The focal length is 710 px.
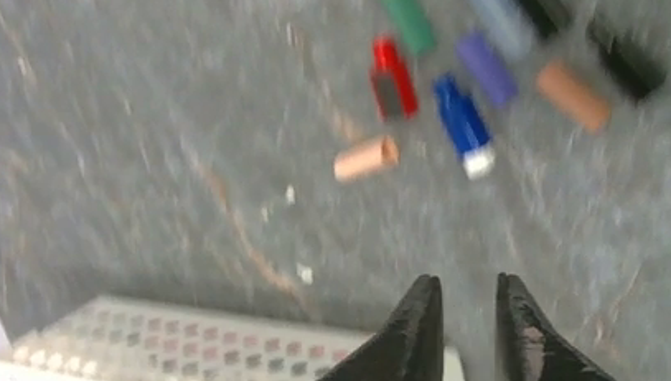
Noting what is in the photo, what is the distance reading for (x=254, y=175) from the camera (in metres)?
0.385

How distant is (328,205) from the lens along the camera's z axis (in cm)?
36.4

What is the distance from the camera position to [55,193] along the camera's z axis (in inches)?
19.33

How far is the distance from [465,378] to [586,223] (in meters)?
0.120

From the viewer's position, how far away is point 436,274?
34.5 centimetres

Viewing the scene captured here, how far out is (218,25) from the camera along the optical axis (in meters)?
0.354

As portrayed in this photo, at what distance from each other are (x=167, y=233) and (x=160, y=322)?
0.055 meters

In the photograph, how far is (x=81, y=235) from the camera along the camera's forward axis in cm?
49.6

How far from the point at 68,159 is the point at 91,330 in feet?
0.341

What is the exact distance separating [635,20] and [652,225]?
8.3 centimetres

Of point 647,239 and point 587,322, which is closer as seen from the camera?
point 647,239

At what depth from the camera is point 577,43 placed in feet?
0.842

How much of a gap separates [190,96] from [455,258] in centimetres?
16.0

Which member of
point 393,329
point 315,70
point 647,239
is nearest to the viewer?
point 393,329

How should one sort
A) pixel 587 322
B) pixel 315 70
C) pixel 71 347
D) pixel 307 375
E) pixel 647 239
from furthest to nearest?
1. pixel 71 347
2. pixel 307 375
3. pixel 315 70
4. pixel 587 322
5. pixel 647 239

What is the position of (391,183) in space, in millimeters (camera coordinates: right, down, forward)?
(27, -3, 336)

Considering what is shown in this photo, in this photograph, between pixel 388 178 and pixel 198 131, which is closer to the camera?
pixel 388 178

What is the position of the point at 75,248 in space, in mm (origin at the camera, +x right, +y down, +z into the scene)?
(-166, 38, 506)

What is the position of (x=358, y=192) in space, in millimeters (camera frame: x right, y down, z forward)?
(12, 1, 350)

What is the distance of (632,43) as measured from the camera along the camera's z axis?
24.2 centimetres

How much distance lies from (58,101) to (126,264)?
0.355ft

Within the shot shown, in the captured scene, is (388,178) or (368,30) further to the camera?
(388,178)

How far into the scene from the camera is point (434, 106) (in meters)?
0.305
